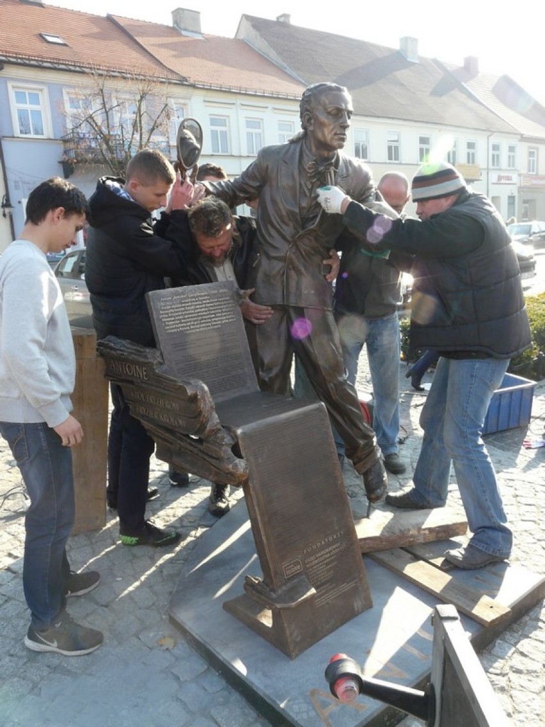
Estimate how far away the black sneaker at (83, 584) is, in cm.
299.4
